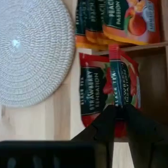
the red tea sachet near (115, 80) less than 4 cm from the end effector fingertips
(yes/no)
Yes
